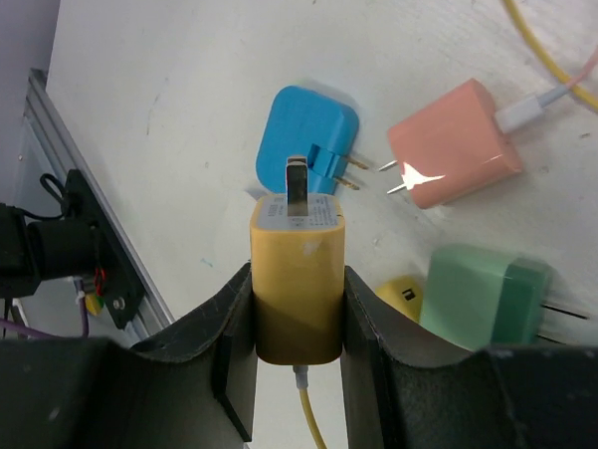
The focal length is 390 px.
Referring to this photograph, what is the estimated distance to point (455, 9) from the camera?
17.8 cm

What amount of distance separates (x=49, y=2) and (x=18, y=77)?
11.5 cm

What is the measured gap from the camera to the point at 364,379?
8.0 cm

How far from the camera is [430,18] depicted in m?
0.186

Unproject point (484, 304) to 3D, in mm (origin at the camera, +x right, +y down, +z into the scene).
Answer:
(75, 32, 156)

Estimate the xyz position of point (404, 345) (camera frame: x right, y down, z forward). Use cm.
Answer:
(2.0, 2.3, 7.3)

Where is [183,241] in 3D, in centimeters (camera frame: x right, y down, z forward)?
(-10.1, 1.5, 34.3)

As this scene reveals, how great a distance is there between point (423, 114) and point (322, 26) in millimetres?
100

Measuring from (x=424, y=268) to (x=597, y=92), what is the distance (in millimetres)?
103

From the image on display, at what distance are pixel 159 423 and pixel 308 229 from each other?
0.065 m

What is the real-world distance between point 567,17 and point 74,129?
511 millimetres

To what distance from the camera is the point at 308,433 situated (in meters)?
0.264

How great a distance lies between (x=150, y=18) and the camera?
34.7 cm

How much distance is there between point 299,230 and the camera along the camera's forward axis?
108mm

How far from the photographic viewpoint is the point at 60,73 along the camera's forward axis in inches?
19.59

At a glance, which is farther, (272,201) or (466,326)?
(466,326)

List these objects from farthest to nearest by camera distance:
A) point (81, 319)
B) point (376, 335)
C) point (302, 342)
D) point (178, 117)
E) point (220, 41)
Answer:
point (81, 319)
point (178, 117)
point (220, 41)
point (302, 342)
point (376, 335)

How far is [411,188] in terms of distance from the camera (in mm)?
172

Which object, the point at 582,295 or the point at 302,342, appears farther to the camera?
the point at 582,295

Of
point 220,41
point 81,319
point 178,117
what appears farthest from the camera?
point 81,319

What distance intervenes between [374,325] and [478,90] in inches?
4.61

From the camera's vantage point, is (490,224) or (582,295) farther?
(490,224)

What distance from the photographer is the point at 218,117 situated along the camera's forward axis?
11.71 inches
